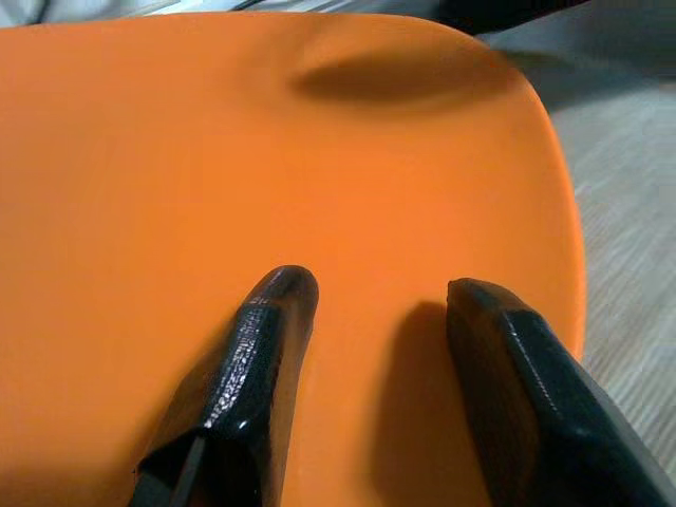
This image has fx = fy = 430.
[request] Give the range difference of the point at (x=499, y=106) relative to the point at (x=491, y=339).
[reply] 0.082 m
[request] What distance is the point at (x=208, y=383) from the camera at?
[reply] 0.061 m
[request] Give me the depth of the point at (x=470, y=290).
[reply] 0.086 m
